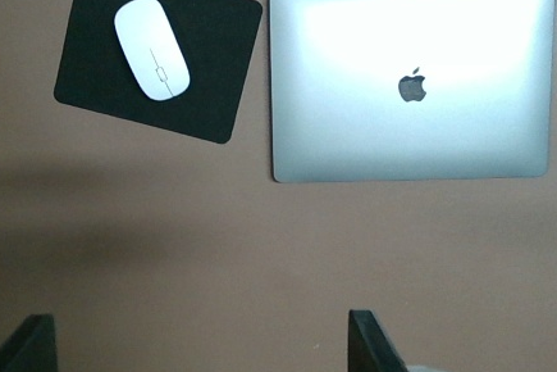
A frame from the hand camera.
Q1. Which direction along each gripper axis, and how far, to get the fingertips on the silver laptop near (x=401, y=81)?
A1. 18.8 centimeters to the right; 8.7 centimeters up; 38.0 centimeters forward.

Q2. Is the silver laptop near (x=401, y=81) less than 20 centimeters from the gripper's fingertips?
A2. No.

